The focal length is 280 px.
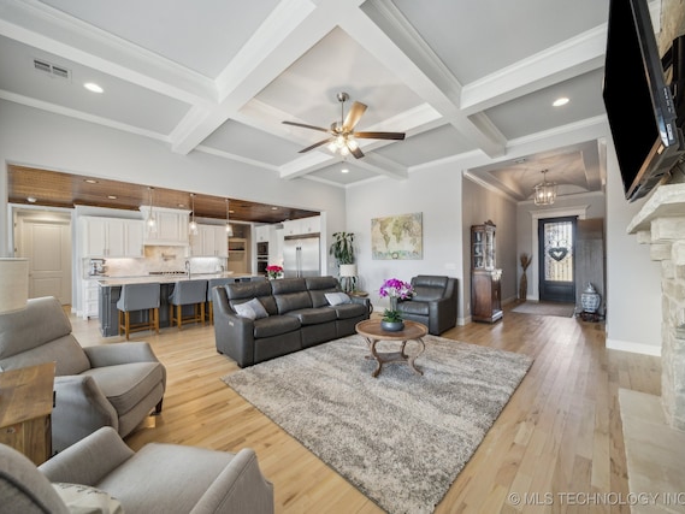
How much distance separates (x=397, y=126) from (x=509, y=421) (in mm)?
3501

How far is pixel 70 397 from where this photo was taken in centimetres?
159

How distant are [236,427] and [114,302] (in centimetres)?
388

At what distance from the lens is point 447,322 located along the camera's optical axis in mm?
4761

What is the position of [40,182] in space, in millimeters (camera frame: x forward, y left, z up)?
(4498, 4784, 1182)

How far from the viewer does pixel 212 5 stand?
6.88 feet

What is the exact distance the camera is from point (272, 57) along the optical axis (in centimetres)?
234

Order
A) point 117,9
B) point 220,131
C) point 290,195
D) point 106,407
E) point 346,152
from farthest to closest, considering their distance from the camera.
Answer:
point 290,195 → point 220,131 → point 346,152 → point 117,9 → point 106,407

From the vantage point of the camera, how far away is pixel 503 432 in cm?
210

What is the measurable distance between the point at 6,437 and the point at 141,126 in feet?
12.9

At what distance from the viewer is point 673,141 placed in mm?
1114

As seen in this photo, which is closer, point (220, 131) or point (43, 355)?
point (43, 355)

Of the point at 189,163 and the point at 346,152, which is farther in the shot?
the point at 189,163

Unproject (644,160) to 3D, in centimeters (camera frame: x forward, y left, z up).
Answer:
(142, -150, 48)

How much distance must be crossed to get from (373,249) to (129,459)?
5698 mm

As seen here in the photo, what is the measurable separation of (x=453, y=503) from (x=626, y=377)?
2.75 meters

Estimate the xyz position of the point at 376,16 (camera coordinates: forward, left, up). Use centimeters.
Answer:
(208, -25, 176)

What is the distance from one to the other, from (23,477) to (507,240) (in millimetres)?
8459

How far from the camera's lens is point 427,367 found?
3188mm

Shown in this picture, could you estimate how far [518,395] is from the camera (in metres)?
2.63

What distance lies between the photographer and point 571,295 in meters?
7.30

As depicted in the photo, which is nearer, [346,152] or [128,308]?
[346,152]

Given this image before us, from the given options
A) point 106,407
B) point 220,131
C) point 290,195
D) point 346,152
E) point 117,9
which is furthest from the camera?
point 290,195
